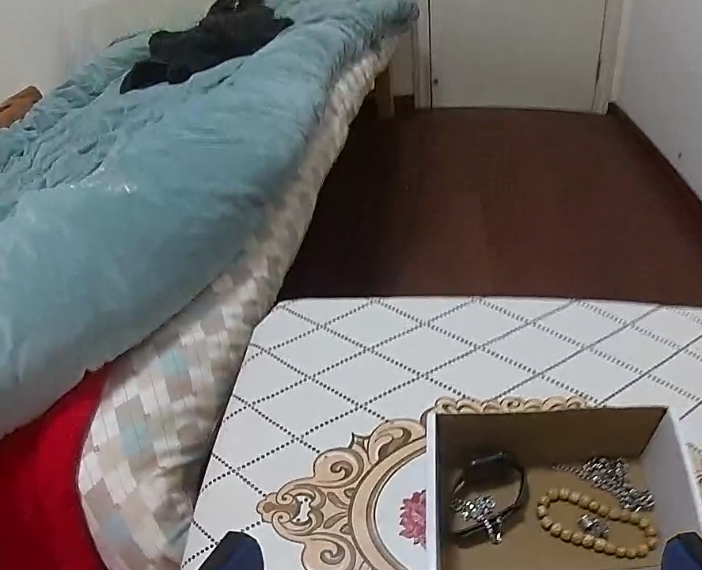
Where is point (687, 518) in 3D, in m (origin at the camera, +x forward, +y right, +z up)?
(0.234, 0.218, -0.147)

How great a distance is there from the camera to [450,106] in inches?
88.90

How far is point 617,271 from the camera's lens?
3.892 ft

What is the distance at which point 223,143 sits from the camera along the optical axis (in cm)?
60.3

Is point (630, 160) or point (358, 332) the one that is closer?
point (358, 332)

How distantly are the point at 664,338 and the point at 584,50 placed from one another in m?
2.043

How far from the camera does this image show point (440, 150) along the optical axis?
1.868m

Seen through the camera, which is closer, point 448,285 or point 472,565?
point 472,565

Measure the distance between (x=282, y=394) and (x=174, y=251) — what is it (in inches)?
7.59

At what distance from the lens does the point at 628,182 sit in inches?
61.60

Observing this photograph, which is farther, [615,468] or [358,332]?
[358,332]

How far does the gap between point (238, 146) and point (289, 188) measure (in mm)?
171

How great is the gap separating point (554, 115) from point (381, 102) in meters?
0.817

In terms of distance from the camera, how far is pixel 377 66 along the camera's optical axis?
58.02 inches

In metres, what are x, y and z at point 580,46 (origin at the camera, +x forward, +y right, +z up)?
(1.914, 0.973, 1.186)

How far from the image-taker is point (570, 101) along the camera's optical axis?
211.5 cm

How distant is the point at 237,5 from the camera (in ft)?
5.018
